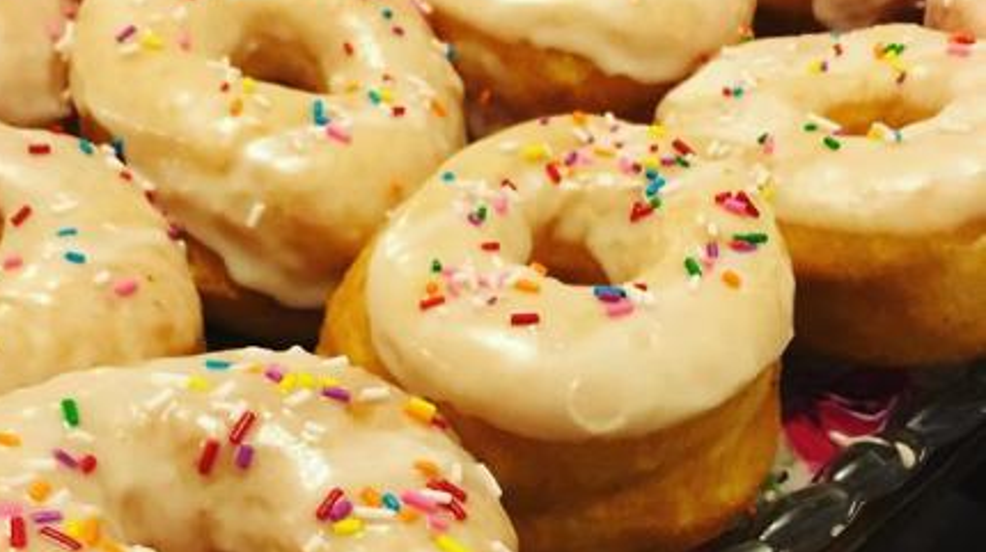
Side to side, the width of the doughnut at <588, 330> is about 0.088 m.
